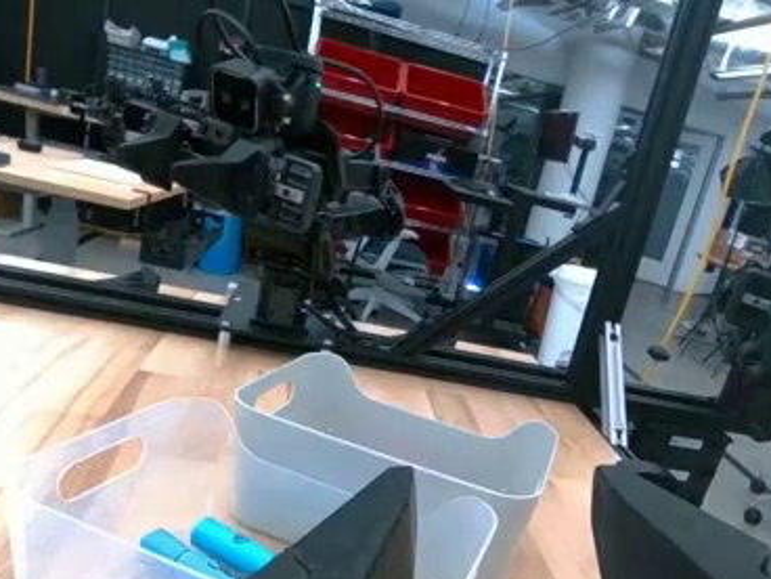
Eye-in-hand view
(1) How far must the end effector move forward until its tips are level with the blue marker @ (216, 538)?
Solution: The blue marker @ (216, 538) is 19.4 centimeters ahead.
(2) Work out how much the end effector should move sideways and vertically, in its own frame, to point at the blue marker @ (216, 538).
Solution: The alignment correction needed for the blue marker @ (216, 538) in the gripper frame is 12.6 centimeters to the left and 13.2 centimeters down.
